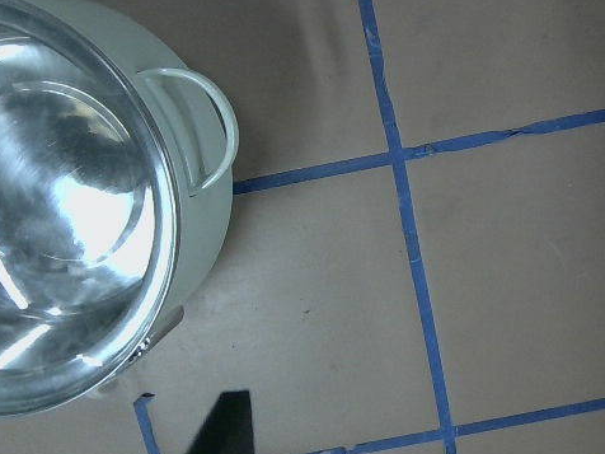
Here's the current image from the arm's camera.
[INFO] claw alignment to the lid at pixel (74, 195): 229 millimetres to the left / 25 millimetres up
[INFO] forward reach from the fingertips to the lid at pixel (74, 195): 256 millimetres
